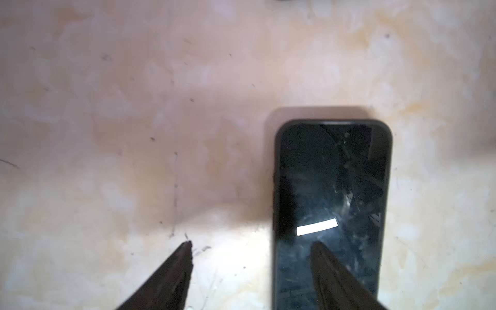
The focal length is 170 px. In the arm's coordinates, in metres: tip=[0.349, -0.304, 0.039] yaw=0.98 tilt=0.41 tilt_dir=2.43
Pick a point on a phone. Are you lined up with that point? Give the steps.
Phone: at (333, 156)
Where the gripper would land: (247, 227)
Offset right in the picture ~ 0.055 m
Offset up in the picture ~ 0.048 m
Picture right, in the arm's axes = (cos(yaw), sin(yaw)) = (cos(0.98), sin(0.98)) = (0.557, 0.830)
Picture up, in the arm's axes = (-sin(yaw), cos(yaw)) = (-0.830, 0.557)
Move = offset right * picture right + offset up * picture up = 0.055 * (0.557, 0.830) + 0.048 * (-0.830, 0.557) = (-0.009, 0.072) m
Goal = tip + move = (0.349, -0.304) + (-0.009, 0.072) = (0.340, -0.232) m
Length of the move = sqrt((-0.009)**2 + 0.072**2) = 0.073 m
Lined up (within 0.02 m)? 0.073 >= 0.02, so no
